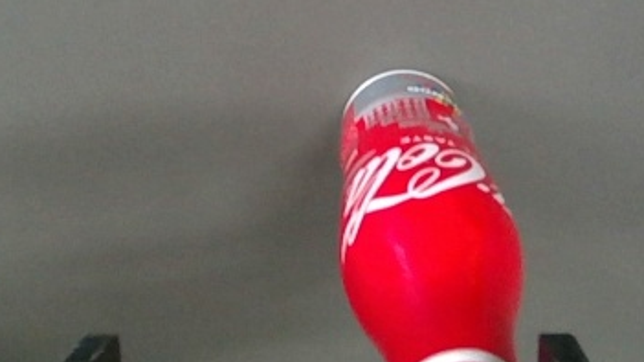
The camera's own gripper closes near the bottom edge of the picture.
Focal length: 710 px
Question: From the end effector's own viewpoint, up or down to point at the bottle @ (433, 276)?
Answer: Up

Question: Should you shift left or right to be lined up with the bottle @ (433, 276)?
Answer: Right

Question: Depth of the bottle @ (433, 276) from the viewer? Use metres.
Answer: Roughly 0.16m

